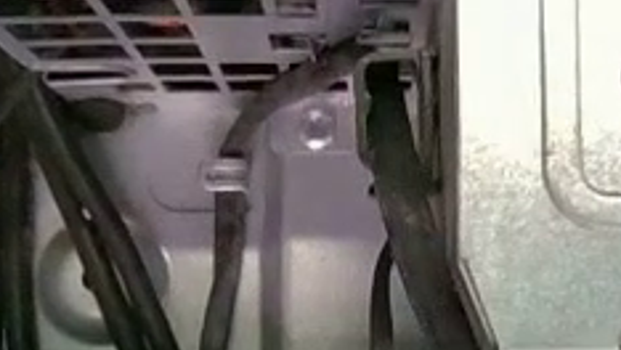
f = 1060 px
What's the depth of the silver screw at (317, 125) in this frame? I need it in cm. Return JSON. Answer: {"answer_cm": 22.4}
